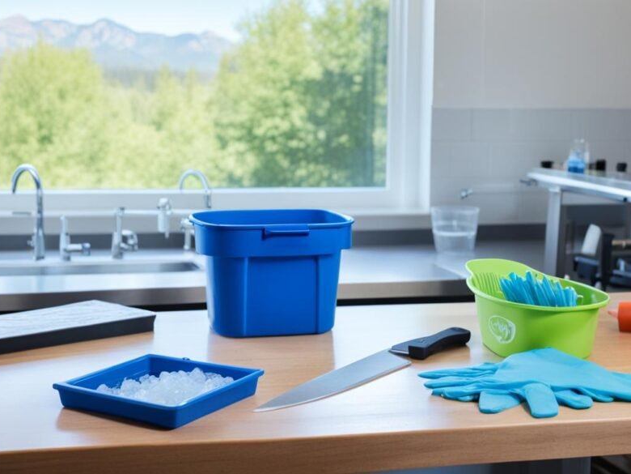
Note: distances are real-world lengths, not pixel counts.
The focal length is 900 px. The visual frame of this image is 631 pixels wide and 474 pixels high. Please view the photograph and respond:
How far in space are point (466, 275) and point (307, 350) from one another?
1207 millimetres

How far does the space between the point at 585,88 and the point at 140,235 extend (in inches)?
68.0

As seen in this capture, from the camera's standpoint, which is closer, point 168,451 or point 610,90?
point 168,451

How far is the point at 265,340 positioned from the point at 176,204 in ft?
5.72

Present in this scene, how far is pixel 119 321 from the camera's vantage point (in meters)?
1.64

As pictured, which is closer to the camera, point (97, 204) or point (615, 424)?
point (615, 424)

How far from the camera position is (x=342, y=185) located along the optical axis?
3480 mm

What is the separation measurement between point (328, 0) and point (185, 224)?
3.41 feet

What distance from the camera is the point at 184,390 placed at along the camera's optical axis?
1276 mm

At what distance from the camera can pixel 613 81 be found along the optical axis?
11.2ft

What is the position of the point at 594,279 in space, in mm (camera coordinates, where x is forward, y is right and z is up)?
(2643, 805, -122)

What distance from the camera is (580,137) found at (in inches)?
135

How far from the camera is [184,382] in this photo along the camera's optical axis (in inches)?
51.2

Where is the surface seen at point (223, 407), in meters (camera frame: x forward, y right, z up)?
(1.27, -0.13, -0.24)

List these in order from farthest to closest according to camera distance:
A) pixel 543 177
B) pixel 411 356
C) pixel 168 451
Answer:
pixel 543 177, pixel 411 356, pixel 168 451

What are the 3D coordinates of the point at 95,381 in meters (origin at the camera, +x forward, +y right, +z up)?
(1.30, -0.32, -0.21)

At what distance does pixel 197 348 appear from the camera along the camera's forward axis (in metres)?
1.57

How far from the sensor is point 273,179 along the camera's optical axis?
134 inches

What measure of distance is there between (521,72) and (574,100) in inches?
9.5

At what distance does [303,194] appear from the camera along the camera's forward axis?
3407 millimetres

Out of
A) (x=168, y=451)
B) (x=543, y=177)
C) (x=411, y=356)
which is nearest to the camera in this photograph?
(x=168, y=451)

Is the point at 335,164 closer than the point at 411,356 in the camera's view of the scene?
No

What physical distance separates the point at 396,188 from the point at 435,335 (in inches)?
76.5
